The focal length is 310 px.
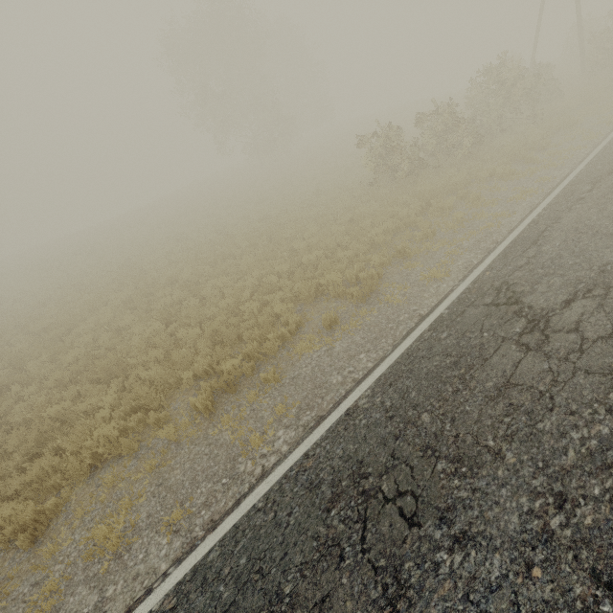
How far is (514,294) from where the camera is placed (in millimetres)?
6113

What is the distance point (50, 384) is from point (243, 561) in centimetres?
817

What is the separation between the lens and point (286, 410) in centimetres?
582

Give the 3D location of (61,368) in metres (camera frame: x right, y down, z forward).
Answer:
(-8.02, 2.03, 10.05)

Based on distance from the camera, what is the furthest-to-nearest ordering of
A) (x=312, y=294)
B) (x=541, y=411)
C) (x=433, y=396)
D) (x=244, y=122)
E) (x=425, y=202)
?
1. (x=244, y=122)
2. (x=425, y=202)
3. (x=312, y=294)
4. (x=433, y=396)
5. (x=541, y=411)

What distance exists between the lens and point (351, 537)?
3645 millimetres

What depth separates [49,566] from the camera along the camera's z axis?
477 cm

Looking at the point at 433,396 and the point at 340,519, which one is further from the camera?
the point at 433,396

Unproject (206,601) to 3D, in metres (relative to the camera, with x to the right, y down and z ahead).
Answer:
(-1.18, 3.48, 3.62)

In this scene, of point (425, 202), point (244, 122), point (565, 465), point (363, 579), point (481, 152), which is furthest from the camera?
point (244, 122)

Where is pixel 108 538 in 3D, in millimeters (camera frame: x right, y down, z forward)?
(-3123, 3668, 4840)

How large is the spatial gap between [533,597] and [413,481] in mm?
1389

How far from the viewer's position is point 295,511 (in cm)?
411

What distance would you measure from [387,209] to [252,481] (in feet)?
33.3

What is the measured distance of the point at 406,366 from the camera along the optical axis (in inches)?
218

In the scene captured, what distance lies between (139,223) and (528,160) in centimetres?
2946

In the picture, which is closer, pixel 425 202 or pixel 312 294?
pixel 312 294

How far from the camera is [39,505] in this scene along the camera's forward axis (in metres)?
5.37

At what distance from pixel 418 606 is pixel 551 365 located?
3663mm

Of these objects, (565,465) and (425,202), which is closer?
(565,465)
